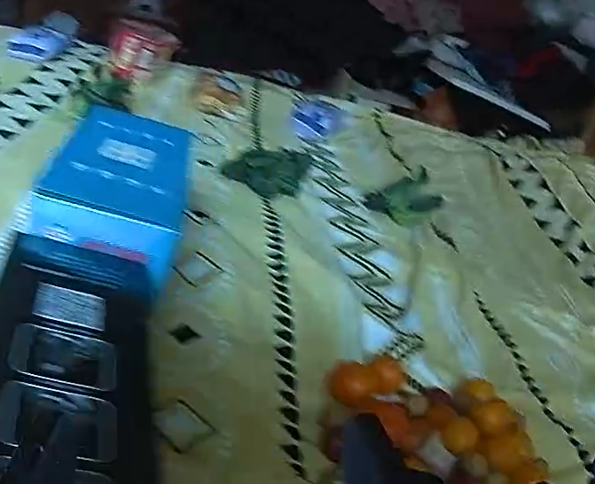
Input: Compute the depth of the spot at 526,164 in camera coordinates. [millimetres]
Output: 1226 millimetres
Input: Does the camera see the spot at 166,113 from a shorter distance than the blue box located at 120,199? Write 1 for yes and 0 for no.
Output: 0
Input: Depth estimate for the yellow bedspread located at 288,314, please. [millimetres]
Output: 515 millimetres
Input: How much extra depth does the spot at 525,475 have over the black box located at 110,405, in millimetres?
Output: 230 millimetres
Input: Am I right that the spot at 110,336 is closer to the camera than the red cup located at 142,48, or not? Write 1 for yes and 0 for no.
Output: 1
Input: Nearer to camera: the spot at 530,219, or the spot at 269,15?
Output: the spot at 530,219
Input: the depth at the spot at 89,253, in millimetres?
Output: 266 millimetres
